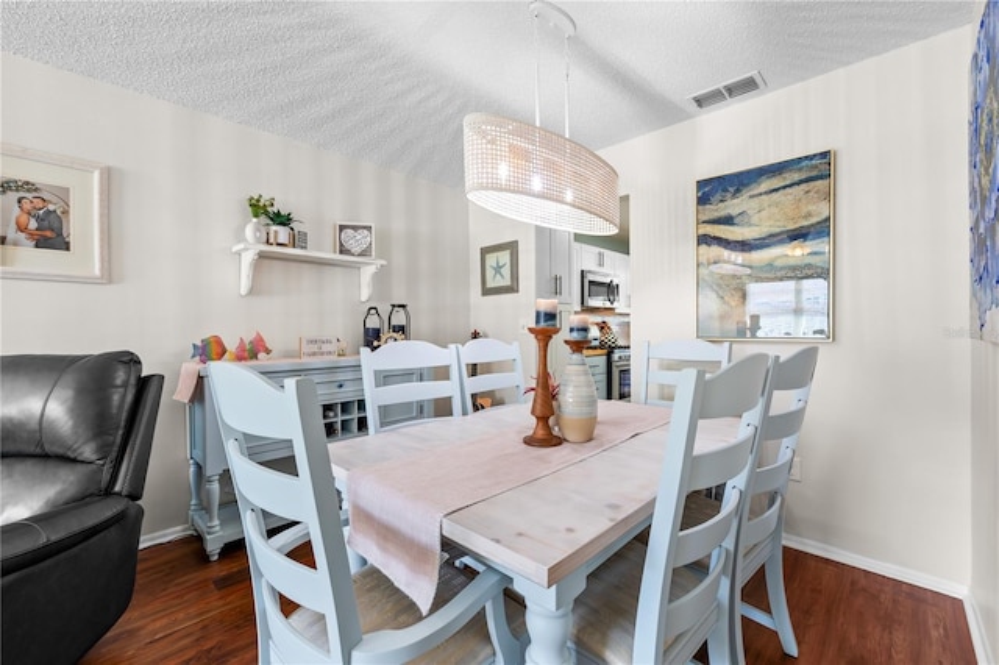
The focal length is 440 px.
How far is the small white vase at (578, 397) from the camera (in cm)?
129.2
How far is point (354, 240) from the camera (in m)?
2.906
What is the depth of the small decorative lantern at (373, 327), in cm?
307.9
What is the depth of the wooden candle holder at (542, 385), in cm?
130.1
